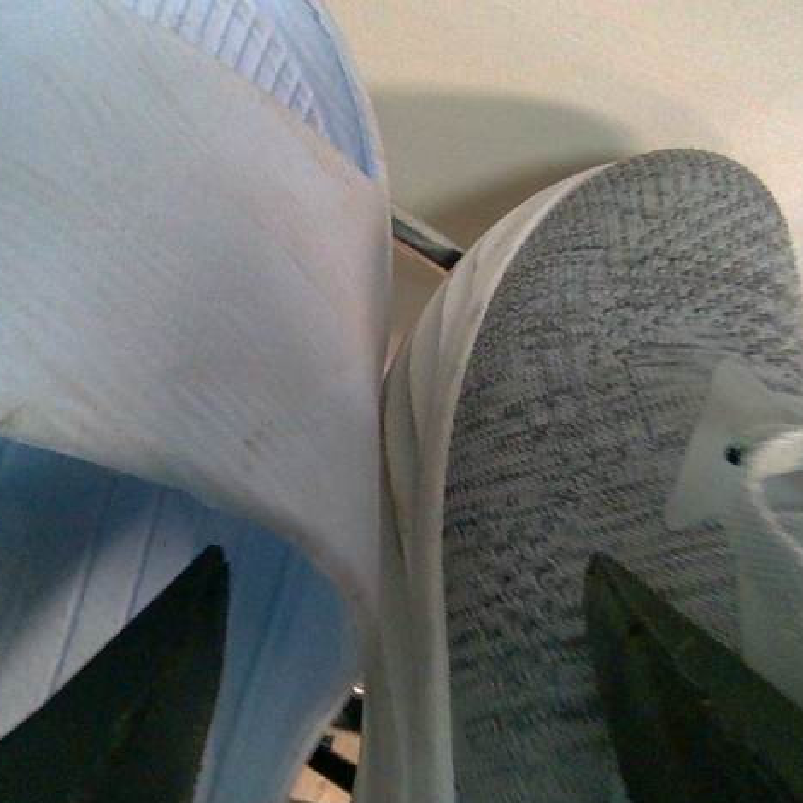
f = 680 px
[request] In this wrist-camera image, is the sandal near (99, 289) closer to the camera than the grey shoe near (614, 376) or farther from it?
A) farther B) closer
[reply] B) closer
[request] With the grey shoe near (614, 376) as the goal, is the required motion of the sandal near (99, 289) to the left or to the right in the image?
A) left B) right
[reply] B) right
